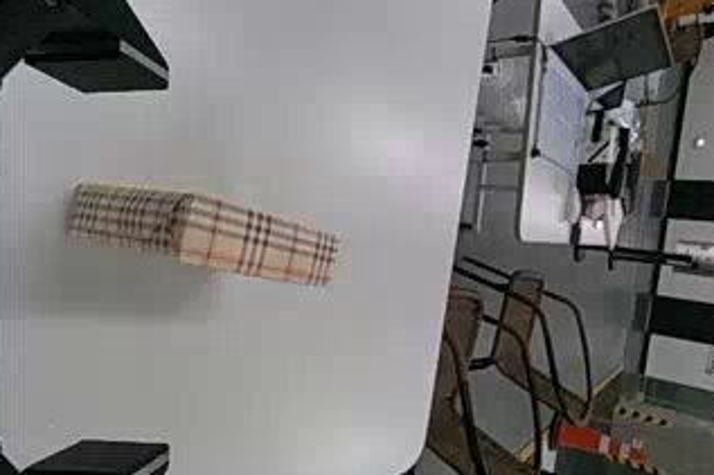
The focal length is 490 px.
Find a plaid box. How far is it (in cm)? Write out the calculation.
Position in the image: (257, 244)
Edges: (70, 200), (335, 262)
Size in pixels = √((335 − 70)² + (262 − 200)²) = 272 px
True size ≈ 14.6 cm
Depth = focal length × true size / size in pixels = 490 × 14.6 / 272 = 26.3 cm
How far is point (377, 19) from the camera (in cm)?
45.8
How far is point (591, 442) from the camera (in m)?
4.360
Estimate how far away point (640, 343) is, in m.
9.690
